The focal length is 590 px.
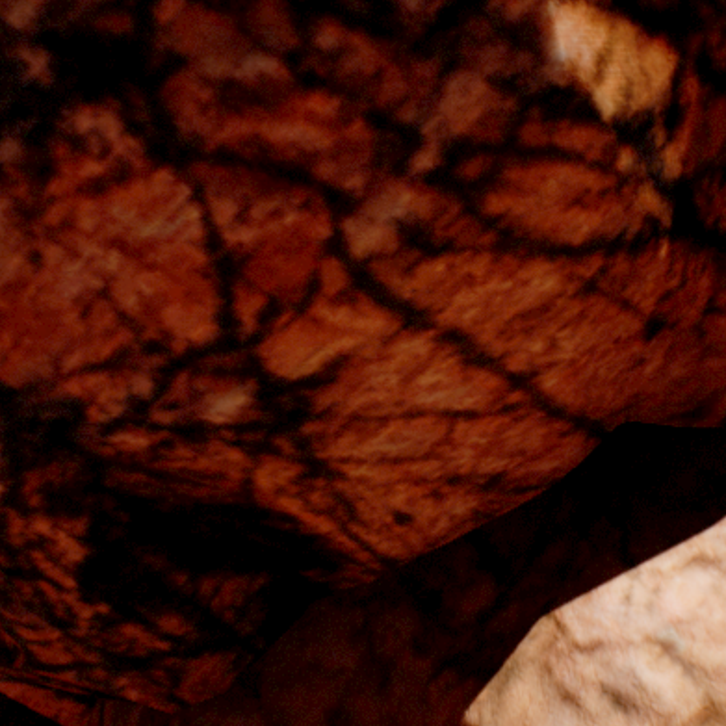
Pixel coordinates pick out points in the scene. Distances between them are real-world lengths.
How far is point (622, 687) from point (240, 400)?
9.27 feet

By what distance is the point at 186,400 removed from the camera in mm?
3642

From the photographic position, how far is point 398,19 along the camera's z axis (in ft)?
9.06

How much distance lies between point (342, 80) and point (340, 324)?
4.24 feet

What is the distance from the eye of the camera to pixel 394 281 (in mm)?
3217

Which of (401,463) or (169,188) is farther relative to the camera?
(401,463)

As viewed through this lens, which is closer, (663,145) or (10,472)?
(663,145)

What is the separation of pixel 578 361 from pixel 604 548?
4.63ft

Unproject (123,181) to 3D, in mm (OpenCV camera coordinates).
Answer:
(-1270, -984, 3158)

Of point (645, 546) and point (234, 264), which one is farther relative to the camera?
point (645, 546)

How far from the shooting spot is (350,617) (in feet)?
16.8

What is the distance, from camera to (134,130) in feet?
10.0

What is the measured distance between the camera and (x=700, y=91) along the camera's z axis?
321cm

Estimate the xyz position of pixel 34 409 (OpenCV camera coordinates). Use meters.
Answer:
(-1.97, 0.25, 3.77)

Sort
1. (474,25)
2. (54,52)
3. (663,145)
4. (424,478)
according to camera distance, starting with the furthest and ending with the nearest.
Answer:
(424,478) > (663,145) > (54,52) > (474,25)

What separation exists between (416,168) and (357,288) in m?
0.73

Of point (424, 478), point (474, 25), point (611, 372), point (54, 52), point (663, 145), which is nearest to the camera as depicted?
point (474, 25)

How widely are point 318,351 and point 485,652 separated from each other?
8.03 feet

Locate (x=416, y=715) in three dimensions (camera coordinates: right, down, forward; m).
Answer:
(0.39, 2.42, 4.44)

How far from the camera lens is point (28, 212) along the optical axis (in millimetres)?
3269

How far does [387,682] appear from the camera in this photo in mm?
4716

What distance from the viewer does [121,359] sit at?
357cm

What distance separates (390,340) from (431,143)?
1.13 metres
